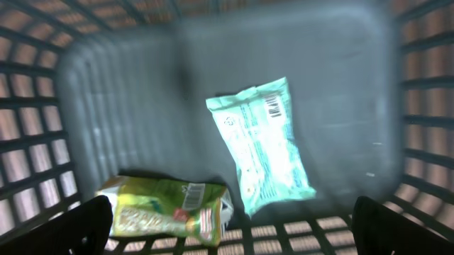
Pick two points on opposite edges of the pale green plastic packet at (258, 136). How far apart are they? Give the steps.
True span ≈ 12.5 cm
Edge pixels: (246, 90), (277, 201)
Span in pixels = sqrt((277 - 246)^2 + (201 - 90)^2) = 115 px
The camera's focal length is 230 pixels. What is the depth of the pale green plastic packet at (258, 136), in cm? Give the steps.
Distance from the camera = focal length * true span / span in pixels = 230 * 12.5 / 115 = 25.0 cm
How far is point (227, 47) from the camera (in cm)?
24.6
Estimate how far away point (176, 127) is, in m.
0.257
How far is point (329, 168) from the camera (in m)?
0.257
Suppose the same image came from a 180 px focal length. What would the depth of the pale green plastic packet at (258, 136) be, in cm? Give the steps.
Distance from the camera = focal length * true span / span in pixels = 180 * 12.5 / 115 = 19.6 cm
